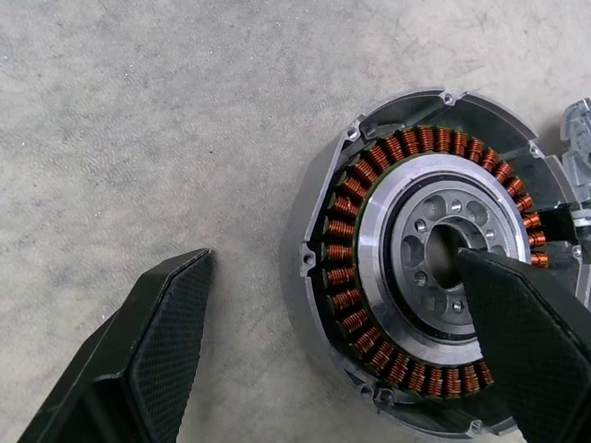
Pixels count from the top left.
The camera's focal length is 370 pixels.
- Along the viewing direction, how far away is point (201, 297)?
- In this image, the depth of point (201, 297) is roughly 3.3 inches.
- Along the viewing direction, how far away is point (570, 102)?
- In this image, the depth of point (570, 102) is roughly 6.2 inches.
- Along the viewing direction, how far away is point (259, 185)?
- In this image, the depth of point (259, 185) is roughly 4.2 inches.
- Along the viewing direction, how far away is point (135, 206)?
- In this image, the depth of point (135, 206) is roughly 3.7 inches.
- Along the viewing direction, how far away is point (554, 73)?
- In this image, the depth of point (554, 73) is roughly 6.2 inches.
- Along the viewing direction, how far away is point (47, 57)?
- In this image, the depth of point (47, 57) is roughly 3.7 inches.
